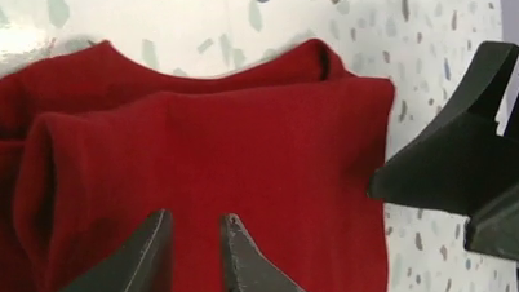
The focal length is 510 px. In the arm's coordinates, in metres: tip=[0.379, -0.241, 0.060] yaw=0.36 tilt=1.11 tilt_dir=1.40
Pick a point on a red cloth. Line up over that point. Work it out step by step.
Red cloth: at (87, 141)
Spot straight below the gripper: (95, 209)
Offset right in the picture ≈ -0.023 m
Offset up in the picture ≈ 0.024 m
Picture right, in the arm's axes = (cos(yaw), sin(yaw)) = (cos(0.36), sin(0.36)) = (0.936, 0.352)
Picture up, in the arm's axes = (-sin(yaw), cos(yaw)) = (-0.352, 0.936)
Move = offset right × picture right + offset up × picture up = -0.023 × (0.936, 0.352) + 0.024 × (-0.352, 0.936) = (-0.030, 0.014) m
New position = tip + move = (0.379, -0.241) + (-0.030, 0.014) = (0.349, -0.227) m
Distance to move = √((-0.030)² + 0.014²) = 0.033 m
Lined up already (within 0.02 m)? 0.033 ≥ 0.02, so no
